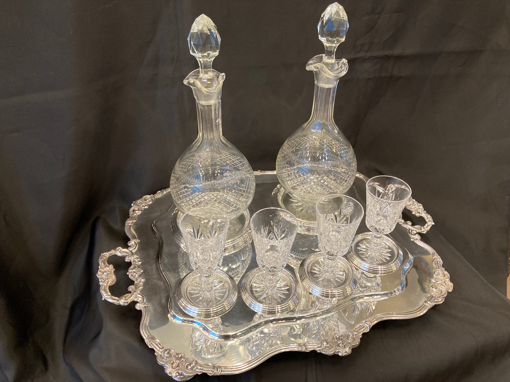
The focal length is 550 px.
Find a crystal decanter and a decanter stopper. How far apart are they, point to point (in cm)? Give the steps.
Crystal decanter: at (209, 148), depth ≈ 81.7 cm
Decanter stopper: at (204, 44), depth ≈ 74.0 cm
Offset across the image ≈ 13.6 cm
Depth offset = 81.7 - 74.0 = 7.7 cm
Total distance = √(offset across the image² + depth offset²) = √(13.6² + 7.7²) = 15.6 cm
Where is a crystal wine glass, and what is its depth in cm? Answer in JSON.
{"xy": [206, 265], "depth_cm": 74.2}
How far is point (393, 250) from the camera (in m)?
0.847
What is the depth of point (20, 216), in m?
0.893
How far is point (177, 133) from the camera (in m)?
1.053
